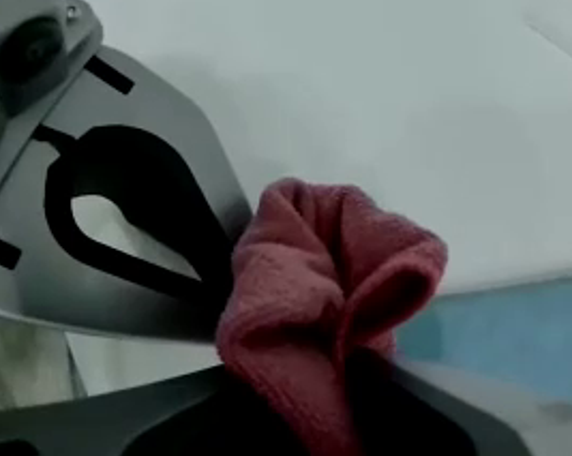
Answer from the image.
1. Between the spot at pixel 136,307 and the spot at pixel 324,65, which is at greater depth?
I think the spot at pixel 324,65.
2. How far does the spot at pixel 333,407 sit from the spot at pixel 97,69? [centimetres]
The distance is about 12.7cm.
3. At what distance from the camera does the spot at pixel 427,390 appear? [centimetres]
Maybe 6.9cm.
